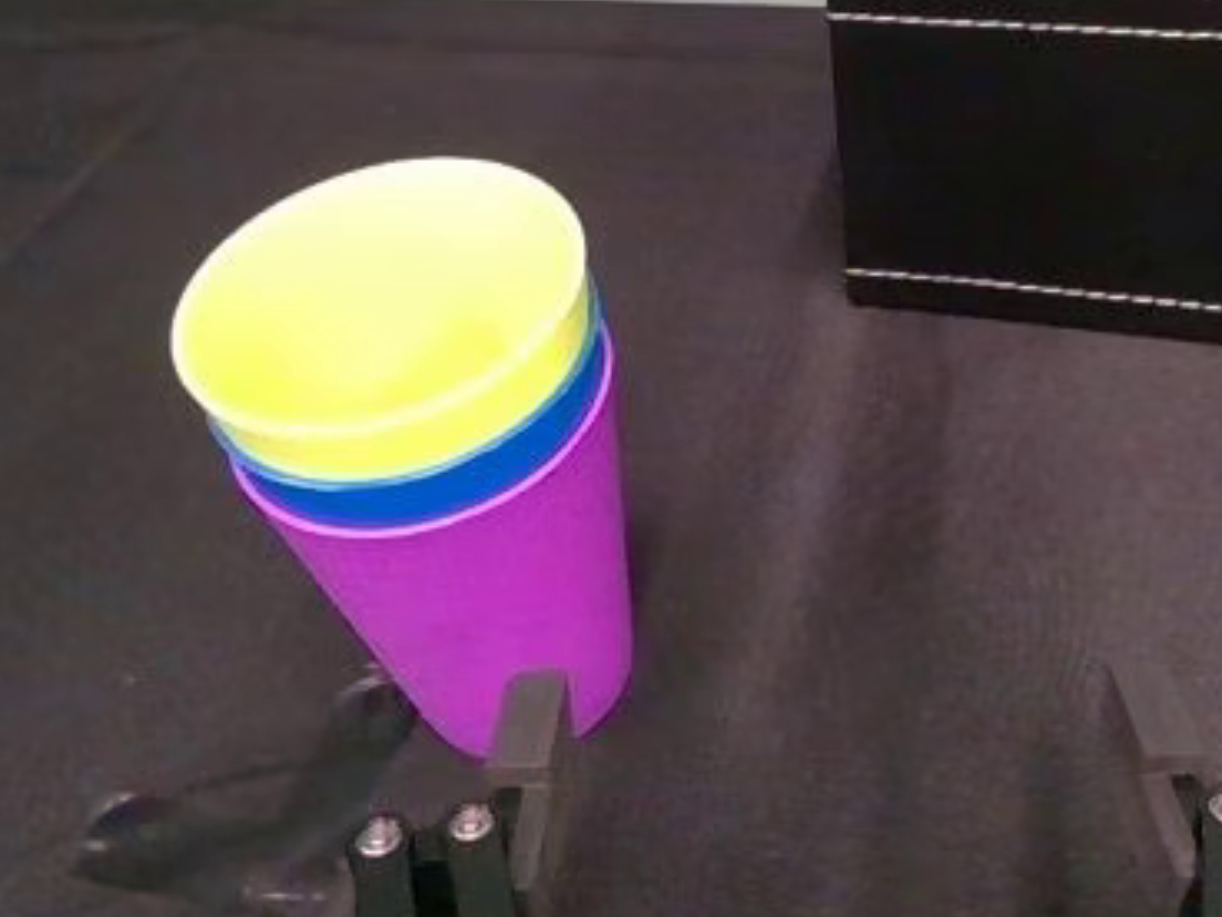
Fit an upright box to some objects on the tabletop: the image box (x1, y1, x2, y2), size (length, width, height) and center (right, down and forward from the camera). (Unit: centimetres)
1. purple cup: [232, 342, 631, 758]; [5.8, 1.8, 7.8]; [-1.6, 3.0, 23.6] cm

